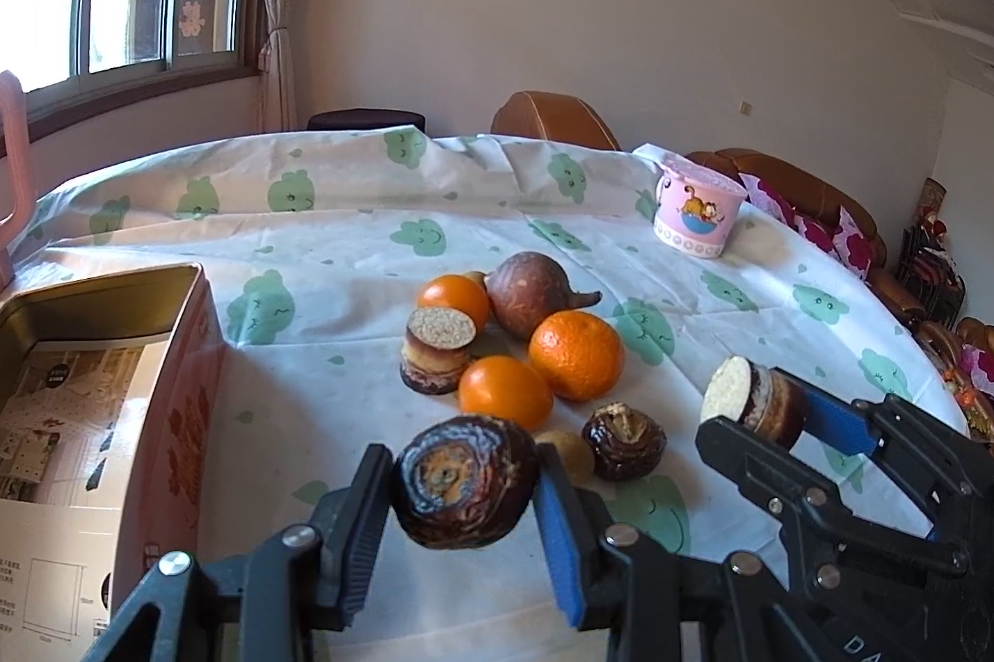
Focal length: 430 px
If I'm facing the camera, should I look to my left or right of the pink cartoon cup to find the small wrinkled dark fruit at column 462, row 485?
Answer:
Right.
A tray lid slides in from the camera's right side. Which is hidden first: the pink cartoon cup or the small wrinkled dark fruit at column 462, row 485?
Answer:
The pink cartoon cup.
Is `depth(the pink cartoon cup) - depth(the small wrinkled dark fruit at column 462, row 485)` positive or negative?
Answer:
Positive.
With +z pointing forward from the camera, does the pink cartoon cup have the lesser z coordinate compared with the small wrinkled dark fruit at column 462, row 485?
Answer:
No.
